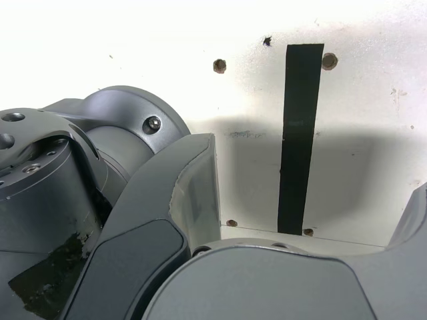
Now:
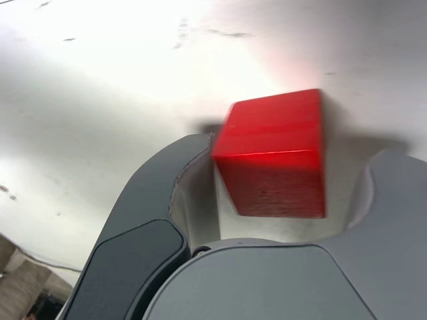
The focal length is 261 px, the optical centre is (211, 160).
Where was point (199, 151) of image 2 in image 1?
moved
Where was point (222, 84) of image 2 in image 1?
out of view
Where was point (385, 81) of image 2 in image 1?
out of view
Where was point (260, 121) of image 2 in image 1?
out of view
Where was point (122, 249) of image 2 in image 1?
on the gripper
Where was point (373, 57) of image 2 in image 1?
out of view
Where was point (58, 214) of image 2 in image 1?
out of view
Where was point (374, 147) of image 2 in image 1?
out of view
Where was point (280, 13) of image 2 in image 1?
out of view
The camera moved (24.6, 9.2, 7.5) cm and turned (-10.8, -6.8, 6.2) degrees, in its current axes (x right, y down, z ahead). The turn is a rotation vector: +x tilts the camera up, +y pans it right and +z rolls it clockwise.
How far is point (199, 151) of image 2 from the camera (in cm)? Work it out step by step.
Same point in image 1: it moved, so can't triangulate
Depth ≈ 10.3 cm
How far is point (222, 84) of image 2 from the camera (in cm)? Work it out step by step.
Same point in image 1: out of view, so can't triangulate
Depth ≈ 12.4 cm
